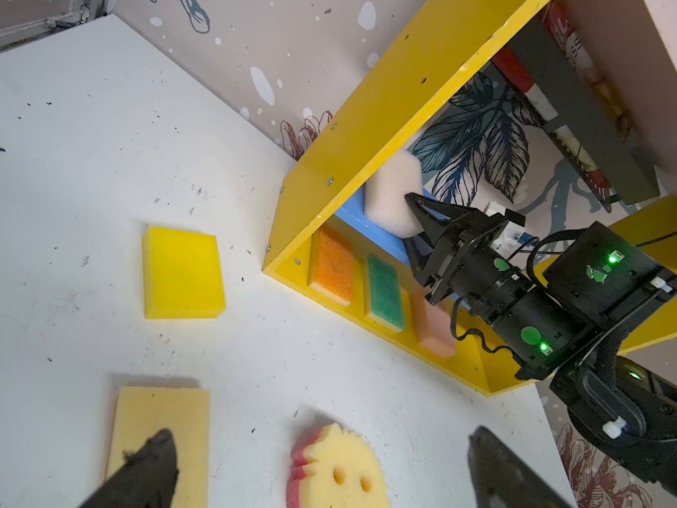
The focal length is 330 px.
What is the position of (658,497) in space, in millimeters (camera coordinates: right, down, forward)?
(598, 427, 647)

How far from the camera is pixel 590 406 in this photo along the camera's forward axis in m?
0.259

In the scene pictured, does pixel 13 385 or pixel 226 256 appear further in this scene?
pixel 226 256

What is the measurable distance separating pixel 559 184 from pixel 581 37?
0.337 metres

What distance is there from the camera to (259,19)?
1.715 feet

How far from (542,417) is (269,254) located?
0.734 metres

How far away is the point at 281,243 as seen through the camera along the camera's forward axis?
41.2 centimetres

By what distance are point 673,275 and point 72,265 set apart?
48.1 cm

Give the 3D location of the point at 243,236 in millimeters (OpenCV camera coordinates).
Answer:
(-129, -22, 432)

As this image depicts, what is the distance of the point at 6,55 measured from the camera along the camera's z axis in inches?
13.10

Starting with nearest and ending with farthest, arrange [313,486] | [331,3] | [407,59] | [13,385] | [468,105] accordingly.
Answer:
[13,385], [313,486], [407,59], [331,3], [468,105]

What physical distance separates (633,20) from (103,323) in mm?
480

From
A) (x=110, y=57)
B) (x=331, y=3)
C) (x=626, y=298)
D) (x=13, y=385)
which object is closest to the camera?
(x=13, y=385)

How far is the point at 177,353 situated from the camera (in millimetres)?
300

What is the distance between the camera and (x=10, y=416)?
20.7cm

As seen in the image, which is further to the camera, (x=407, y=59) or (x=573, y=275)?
(x=407, y=59)

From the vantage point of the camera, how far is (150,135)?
0.412 m

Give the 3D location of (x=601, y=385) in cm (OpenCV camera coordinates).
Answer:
(19.6, 9.3, 25.7)

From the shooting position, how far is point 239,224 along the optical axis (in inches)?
17.25

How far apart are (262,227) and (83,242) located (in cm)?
21.6

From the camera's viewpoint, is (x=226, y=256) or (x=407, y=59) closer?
(x=407, y=59)

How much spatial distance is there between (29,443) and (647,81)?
575 mm

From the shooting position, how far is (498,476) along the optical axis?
0.082 meters
